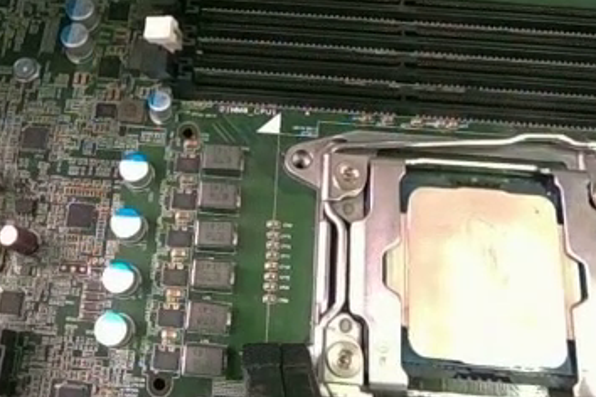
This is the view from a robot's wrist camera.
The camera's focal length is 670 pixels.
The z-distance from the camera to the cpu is 17 centimeters.
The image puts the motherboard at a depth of 17 centimeters.
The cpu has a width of 5 centimeters.
